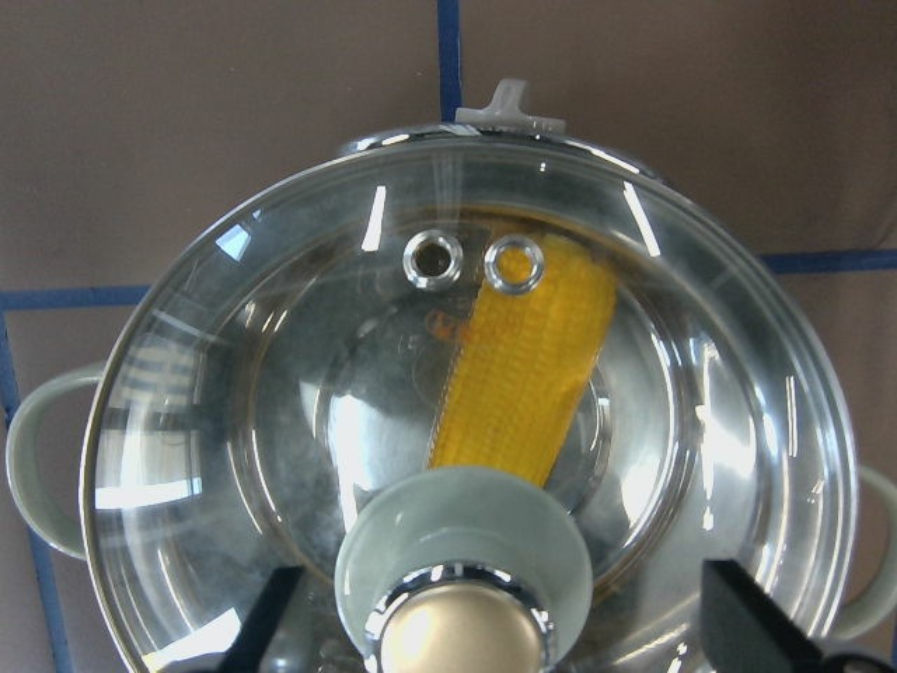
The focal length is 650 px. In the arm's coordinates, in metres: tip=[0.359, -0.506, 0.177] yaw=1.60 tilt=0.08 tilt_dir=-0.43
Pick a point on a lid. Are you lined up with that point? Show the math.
Lid: pixel (453, 295)
Going straight down, the gripper lands at: (500, 575)
Error right in the picture ≈ -0.014 m
Error up in the picture ≈ 0.060 m
Picture right, in the arm's axes = (cos(yaw), sin(yaw)) = (cos(1.60), sin(1.60)) = (-0.029, 1.000)
Picture up, in the arm's axes = (-sin(yaw), cos(yaw)) = (-1.000, -0.029)
Move = error right × picture right + error up × picture up = -0.014 × (-0.029, 1.000) + 0.060 × (-1.000, -0.029) = (-0.060, -0.016) m
Goal = tip + move = (0.359, -0.506) + (-0.060, -0.016) = (0.299, -0.522) m
Length of the move = √((-0.060)² + (-0.016)²) = 0.062 m
Lined up (within 0.02 m)? 0.062 ≥ 0.02, so no
